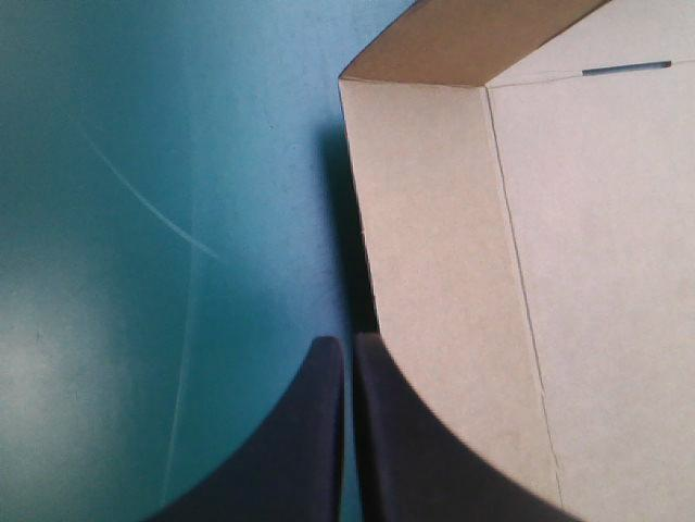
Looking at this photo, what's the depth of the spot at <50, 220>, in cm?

I'd estimate 25.3 centimeters.

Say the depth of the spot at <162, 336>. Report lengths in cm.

Approximately 25.7 centimeters.

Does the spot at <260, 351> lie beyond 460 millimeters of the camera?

no

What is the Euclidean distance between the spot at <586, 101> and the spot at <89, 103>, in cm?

26.5 centimeters or so.

